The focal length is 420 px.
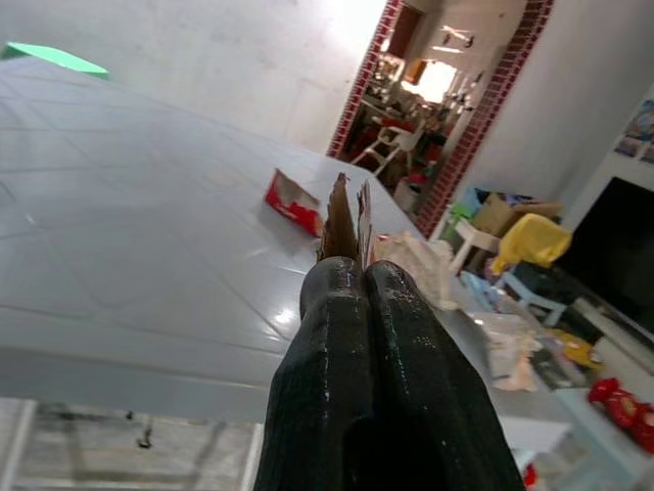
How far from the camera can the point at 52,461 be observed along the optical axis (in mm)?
846

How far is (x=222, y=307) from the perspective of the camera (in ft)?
1.138

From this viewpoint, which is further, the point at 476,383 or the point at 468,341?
the point at 468,341

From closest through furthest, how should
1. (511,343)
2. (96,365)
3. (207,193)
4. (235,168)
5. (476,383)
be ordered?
(476,383) → (96,365) → (511,343) → (207,193) → (235,168)

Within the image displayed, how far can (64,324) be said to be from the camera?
0.268m

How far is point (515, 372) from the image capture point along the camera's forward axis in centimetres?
41.8

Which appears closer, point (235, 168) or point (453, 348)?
point (453, 348)

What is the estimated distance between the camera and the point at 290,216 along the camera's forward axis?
0.563m

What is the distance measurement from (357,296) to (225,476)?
1.058 meters

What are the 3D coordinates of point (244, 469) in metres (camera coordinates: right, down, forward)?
(-0.204, 0.543, 0.994)

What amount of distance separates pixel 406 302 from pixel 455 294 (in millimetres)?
522

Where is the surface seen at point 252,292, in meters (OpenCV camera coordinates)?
(-0.071, 0.045, 0.384)

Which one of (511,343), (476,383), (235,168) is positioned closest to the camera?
(476,383)

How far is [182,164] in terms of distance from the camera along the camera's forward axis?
600 mm

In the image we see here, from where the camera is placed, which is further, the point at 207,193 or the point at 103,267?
the point at 207,193

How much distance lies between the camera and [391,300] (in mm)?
77

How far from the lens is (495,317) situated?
20.22 inches

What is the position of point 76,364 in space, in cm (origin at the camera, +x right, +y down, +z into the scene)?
(-15.1, 7.2, 24.7)

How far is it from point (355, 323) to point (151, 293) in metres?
0.297

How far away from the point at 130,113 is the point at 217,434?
782 mm

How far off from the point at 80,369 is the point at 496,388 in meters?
0.352

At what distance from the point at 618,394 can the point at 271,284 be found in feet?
3.278

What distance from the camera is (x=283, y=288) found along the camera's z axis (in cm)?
41.0
